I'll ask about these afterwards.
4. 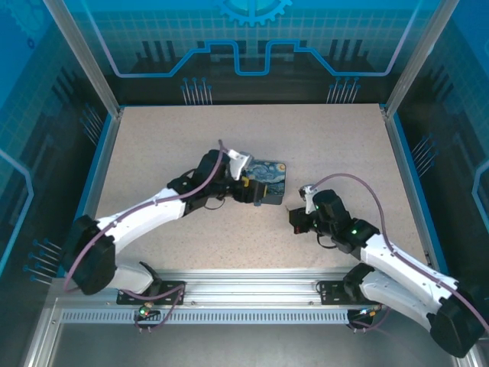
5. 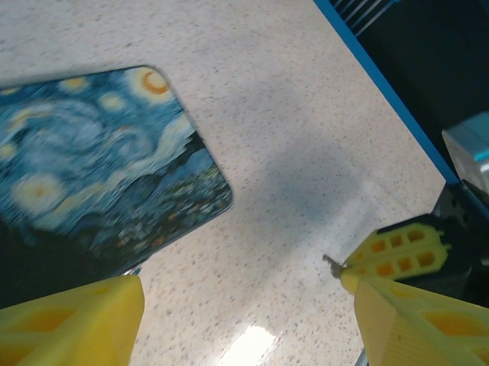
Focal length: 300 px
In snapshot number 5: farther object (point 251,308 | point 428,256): point 251,308
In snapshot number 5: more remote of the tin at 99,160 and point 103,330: tin at 99,160
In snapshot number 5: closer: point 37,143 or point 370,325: point 370,325
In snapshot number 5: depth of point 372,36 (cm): 58.5
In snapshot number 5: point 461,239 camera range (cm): 17.2
